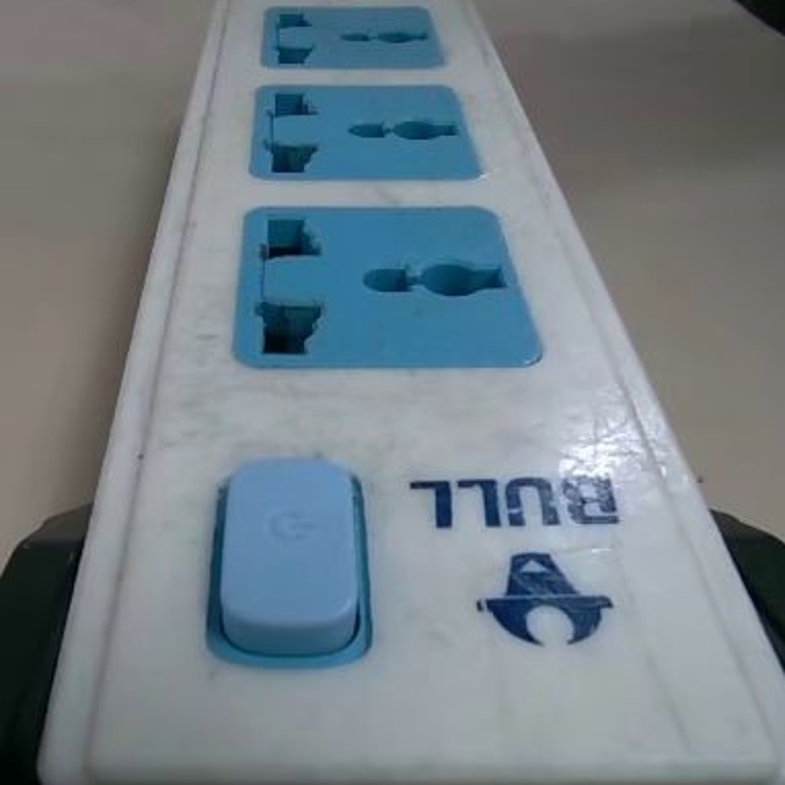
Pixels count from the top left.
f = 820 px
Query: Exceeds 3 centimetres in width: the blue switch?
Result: no
